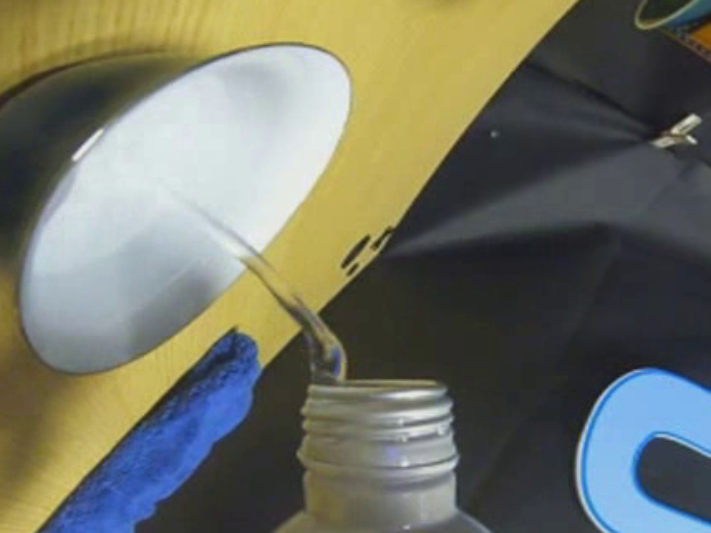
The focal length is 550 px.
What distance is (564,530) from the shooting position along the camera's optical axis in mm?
427

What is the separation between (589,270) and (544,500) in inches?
11.45

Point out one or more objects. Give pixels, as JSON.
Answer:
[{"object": "teacup", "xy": [174, 202]}]

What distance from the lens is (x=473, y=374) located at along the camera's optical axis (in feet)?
1.785

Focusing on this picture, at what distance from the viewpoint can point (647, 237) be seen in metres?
0.524

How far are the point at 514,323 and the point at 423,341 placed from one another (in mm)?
105

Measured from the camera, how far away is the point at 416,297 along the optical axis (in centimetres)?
59.9

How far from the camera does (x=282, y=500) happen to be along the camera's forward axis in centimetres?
44.9

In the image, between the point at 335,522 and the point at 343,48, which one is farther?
the point at 343,48

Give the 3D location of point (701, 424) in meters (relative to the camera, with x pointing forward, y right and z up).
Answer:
(0.472, 0.390, -0.178)

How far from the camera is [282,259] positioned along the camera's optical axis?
35.6cm

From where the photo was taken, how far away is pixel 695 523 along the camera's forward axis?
0.410 meters

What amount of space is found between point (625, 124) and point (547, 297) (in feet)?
0.851

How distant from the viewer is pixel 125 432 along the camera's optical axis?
0.981ft

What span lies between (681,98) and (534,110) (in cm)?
18.8

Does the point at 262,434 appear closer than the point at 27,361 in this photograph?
No

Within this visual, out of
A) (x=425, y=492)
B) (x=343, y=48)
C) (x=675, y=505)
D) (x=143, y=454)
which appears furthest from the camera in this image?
(x=675, y=505)

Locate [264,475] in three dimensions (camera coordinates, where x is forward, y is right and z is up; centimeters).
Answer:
(46.9, -9.2, -22.7)
